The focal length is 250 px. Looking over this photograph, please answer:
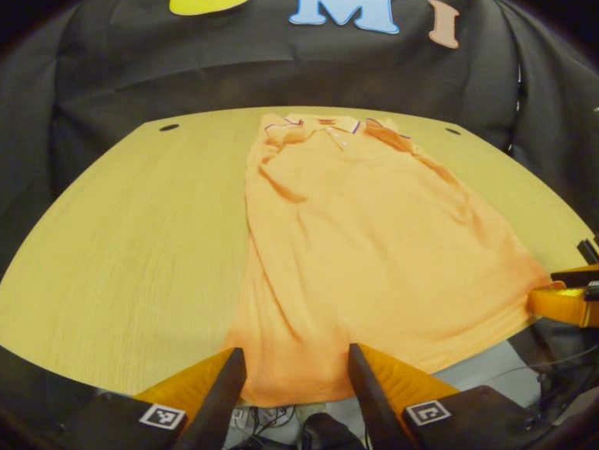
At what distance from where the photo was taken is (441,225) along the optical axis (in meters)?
0.263

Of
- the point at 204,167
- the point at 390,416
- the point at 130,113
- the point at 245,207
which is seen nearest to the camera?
the point at 390,416

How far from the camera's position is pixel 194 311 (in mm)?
169

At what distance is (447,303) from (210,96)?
892 millimetres

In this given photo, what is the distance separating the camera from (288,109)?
69.1cm

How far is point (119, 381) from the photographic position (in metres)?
0.110

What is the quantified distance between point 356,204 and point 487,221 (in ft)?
0.609

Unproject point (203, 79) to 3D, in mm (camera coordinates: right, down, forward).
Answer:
(-317, -564, 655)

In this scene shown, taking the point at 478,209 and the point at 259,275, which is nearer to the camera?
the point at 259,275

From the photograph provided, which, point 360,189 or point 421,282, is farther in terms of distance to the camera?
point 360,189

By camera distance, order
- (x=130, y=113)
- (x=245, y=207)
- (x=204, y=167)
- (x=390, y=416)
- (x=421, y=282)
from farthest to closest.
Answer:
(x=130, y=113) → (x=204, y=167) → (x=245, y=207) → (x=421, y=282) → (x=390, y=416)

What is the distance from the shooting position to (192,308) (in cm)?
17.1

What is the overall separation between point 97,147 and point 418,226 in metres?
1.141

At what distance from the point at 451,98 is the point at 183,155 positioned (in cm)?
98.1

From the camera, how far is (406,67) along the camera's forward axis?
648mm

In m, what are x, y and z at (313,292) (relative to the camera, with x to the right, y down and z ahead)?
(0.011, 0.061, 0.189)

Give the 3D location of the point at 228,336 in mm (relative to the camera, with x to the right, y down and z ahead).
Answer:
(-51, 90, 156)

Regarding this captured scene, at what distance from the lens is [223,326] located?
6.37 inches

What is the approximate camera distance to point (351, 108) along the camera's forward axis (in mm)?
771

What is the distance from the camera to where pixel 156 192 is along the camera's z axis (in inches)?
11.95

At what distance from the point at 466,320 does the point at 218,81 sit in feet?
2.999

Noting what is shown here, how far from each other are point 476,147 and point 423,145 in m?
0.258
